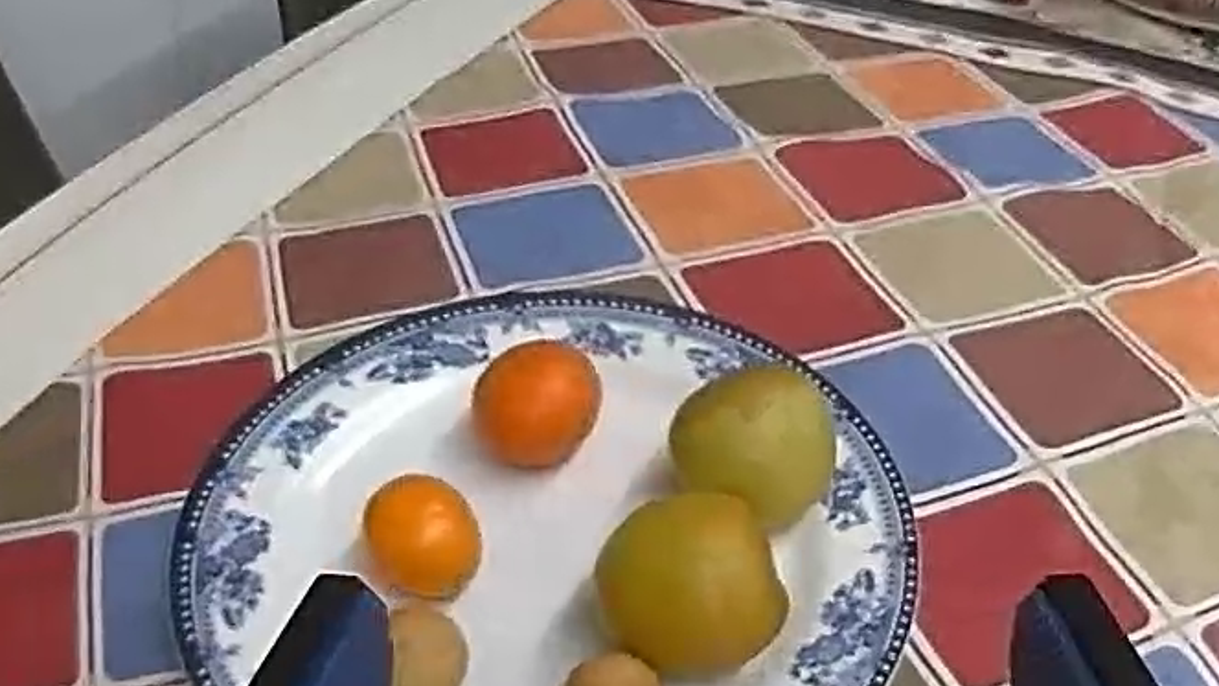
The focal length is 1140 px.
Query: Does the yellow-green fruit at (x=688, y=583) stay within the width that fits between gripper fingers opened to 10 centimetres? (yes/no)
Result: yes
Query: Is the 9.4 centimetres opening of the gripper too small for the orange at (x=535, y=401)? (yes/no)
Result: no
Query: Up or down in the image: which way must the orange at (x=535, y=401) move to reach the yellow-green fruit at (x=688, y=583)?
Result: down
